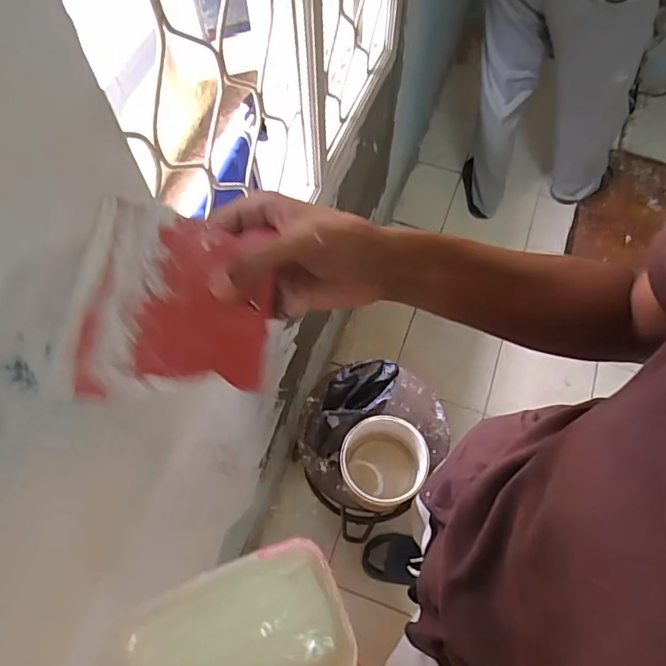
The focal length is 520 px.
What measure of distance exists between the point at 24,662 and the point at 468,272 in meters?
0.735

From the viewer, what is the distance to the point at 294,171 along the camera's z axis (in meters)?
0.974

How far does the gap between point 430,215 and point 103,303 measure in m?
1.940

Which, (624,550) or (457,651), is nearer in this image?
(624,550)

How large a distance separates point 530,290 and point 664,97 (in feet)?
8.231

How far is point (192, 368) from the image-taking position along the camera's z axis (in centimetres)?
28.4

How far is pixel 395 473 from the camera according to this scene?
1.064 metres

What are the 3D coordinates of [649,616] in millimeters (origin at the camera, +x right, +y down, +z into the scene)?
(164, 147, 271)

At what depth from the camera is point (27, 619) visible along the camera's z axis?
69.5cm

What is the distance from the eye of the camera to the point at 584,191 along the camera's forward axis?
1958 millimetres

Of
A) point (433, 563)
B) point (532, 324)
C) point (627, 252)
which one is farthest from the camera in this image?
point (627, 252)

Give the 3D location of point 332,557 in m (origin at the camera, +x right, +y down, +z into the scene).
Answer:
(-0.001, 0.607, 1.411)

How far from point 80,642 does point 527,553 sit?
0.671m

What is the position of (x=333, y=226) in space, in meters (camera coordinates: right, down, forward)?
(0.000, -0.063, 0.310)

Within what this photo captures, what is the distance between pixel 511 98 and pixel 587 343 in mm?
1367

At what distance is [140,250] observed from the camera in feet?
1.018

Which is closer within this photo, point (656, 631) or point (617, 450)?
point (656, 631)

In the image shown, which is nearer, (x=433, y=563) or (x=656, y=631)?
(x=656, y=631)

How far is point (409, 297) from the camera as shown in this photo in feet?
1.244

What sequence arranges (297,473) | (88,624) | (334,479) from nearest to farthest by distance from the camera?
(88,624) → (334,479) → (297,473)

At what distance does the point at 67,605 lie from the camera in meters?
0.737

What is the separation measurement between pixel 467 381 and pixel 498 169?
75.5cm

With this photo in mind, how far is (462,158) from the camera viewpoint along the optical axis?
2.529 metres
